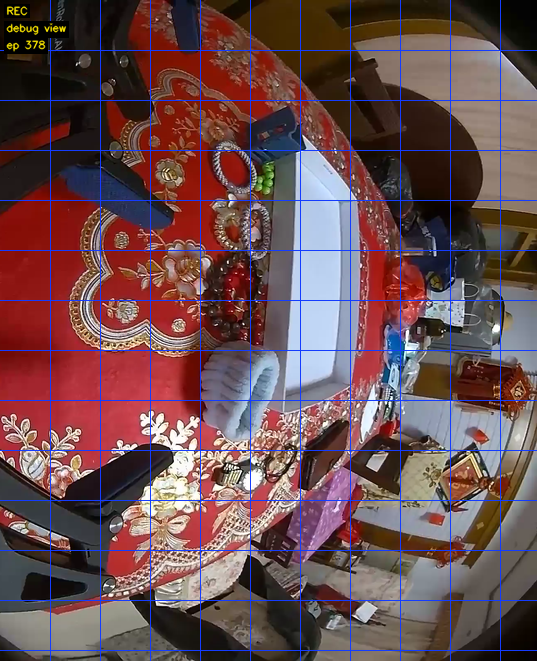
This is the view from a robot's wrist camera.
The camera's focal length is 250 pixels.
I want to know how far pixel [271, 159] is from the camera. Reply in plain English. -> Close to 22.7 centimeters.
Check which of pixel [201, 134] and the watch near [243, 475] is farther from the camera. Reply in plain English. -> the watch near [243, 475]
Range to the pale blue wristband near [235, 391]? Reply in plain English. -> Roughly 18.5 centimeters from the viewpoint.
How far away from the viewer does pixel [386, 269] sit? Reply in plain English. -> Looks like 71.5 centimeters.
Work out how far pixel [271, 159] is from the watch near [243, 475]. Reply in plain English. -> Looks like 34.3 centimeters.
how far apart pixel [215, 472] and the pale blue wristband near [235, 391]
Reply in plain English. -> Looks like 11.1 centimeters.
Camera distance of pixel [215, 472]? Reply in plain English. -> Maybe 23.0 centimeters.
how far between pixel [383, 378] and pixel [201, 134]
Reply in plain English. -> That's roughly 84.7 centimeters.
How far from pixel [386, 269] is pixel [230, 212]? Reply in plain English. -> The distance is about 69.7 centimeters.
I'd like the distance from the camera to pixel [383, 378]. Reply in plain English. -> Somewhere near 76.2 centimeters.
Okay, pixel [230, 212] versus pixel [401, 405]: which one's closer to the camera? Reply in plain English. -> The nearer one is pixel [230, 212].
